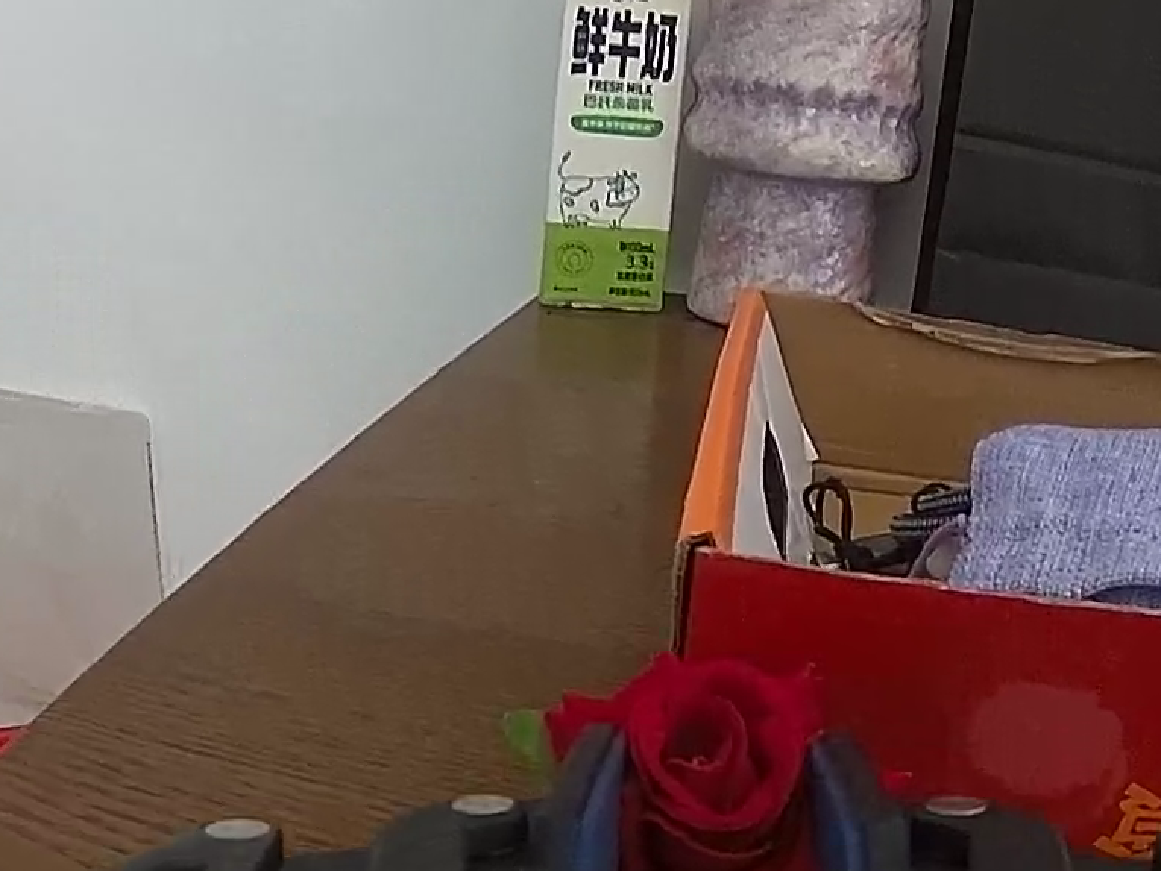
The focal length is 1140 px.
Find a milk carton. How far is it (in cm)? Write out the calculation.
Position in the image: (626, 5)
Edges: (557, 105), (679, 117)
Size in pixels = √((679 - 557)² + (117 - 105)²) = 123 px
Physical size ≈ 6.9 cm
Depth = focal length × physical size / size in pixels = 1140 × 6.9 / 123 = 64.0 cm
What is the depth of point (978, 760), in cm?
20.1
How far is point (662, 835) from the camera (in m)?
0.131
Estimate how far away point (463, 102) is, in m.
0.715
